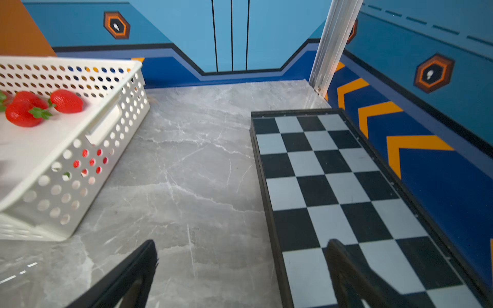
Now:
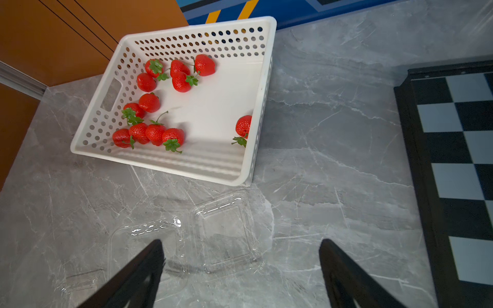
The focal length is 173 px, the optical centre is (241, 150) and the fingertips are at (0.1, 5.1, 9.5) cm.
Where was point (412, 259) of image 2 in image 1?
[265, 304]
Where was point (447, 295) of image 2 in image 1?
out of view
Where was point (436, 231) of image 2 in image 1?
[278, 253]
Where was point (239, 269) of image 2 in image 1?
out of view
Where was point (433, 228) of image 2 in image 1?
[276, 252]
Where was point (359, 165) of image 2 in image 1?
[216, 196]
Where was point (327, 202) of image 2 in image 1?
[175, 246]
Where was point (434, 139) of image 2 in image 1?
[268, 159]
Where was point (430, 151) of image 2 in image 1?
[264, 169]
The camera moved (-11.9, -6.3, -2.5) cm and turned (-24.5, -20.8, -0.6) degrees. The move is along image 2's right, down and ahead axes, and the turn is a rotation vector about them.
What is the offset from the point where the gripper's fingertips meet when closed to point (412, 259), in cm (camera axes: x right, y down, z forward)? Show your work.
In image 1: (265, 304)
Lens distortion: small
Without the rotation = (265, 304) rotated by (24.5, 20.8, 0.6) degrees = (321, 212)
Parallax in x = 321 − 412 = -91 px
Pixels from centre = 321 − 241 = 80 px
Depth = (focal length × move right − pixels from centre × move ahead) ÷ parallax = (173 × (-11.9) − 80 × (-2.5)) ÷ (-91) = (-2058.7 − (-200)) ÷ (-91) = -1858.7 ÷ (-91) = 20.4 cm
Right of the camera ≈ 20.2 cm
Down from the camera ≈ 12.0 cm
Offset = (right, down, depth) − fingertips = (20.2, 12.0, 20.4) − (0.1, 5.1, 9.5) = (20.1, 6.9, 10.9) cm
Would the fingertips close on that exact spot? no
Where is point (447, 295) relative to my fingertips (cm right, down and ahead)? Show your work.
In image 1: out of view, so can't triangulate
Depth ≈ 17.7 cm
Right of the camera ≈ 21.1 cm
Down from the camera ≈ 13.9 cm
Offset = (right, down, depth) − fingertips = (21.1, 13.9, 17.7) − (0.1, 5.1, 9.5) = (21.0, 8.8, 8.2) cm
Would the fingertips close on that exact spot? no
